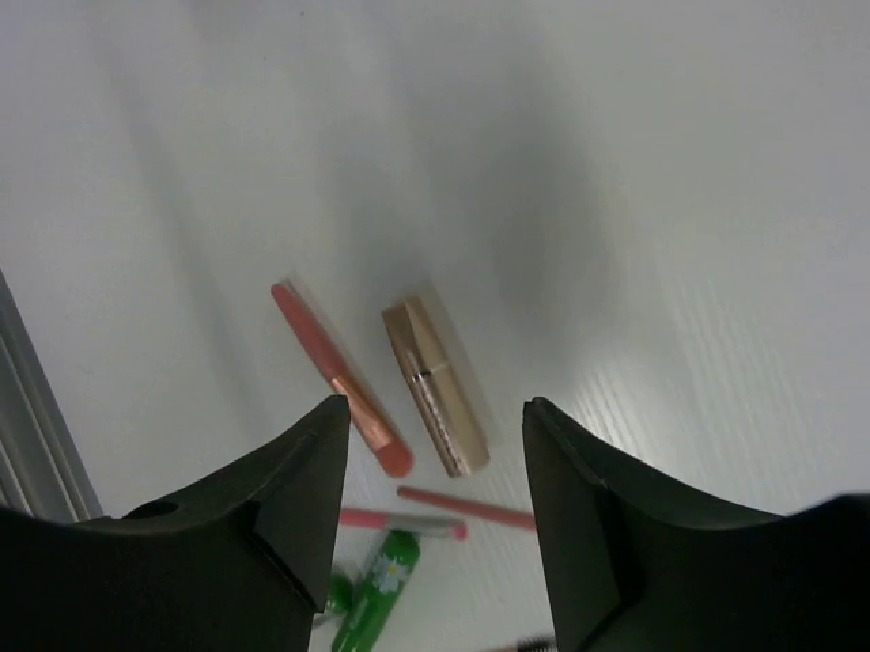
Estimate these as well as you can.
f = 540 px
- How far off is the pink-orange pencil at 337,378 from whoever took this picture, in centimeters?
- 24.6 centimeters
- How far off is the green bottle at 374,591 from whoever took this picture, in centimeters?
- 24.6 centimeters
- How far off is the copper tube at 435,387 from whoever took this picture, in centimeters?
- 23.3 centimeters
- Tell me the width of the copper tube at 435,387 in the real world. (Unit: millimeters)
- 21 millimeters
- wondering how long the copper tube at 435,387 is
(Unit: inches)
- 3.2 inches
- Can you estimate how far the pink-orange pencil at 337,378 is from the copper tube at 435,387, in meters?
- 0.047 meters
